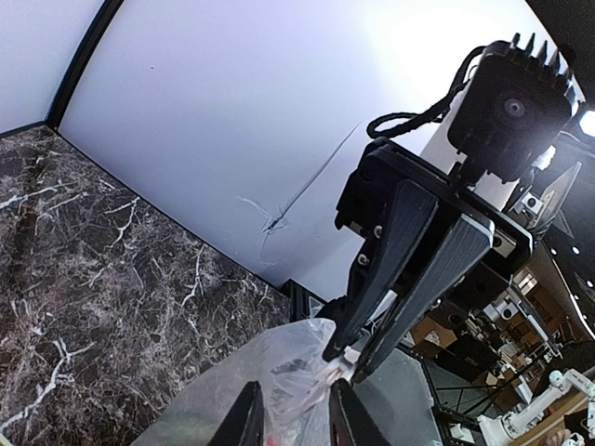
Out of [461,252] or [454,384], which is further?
[454,384]

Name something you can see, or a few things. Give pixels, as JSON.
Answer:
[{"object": "pink zipper", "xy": [330, 375]}]

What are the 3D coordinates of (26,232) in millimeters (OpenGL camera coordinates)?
(-384, -12, -355)

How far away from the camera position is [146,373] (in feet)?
1.15

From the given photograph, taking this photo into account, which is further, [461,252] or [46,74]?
[46,74]

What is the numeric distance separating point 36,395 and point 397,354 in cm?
88.7

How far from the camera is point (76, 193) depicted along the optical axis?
490 millimetres

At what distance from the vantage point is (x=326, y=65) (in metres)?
0.58

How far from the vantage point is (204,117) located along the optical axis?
626mm

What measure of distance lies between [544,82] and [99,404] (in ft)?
1.42

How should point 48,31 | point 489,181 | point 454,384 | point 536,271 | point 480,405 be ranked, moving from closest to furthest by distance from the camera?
1. point 489,181
2. point 48,31
3. point 480,405
4. point 454,384
5. point 536,271

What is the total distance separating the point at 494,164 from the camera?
0.344 ft

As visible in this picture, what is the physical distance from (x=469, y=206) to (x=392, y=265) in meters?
0.05

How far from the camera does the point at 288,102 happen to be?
2.018 feet

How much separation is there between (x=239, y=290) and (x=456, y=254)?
55.3cm

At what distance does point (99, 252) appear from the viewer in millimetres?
441

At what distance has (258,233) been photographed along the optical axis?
29.09 inches

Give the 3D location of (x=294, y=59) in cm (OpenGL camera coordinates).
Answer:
(0.9, 32.9, -57.8)
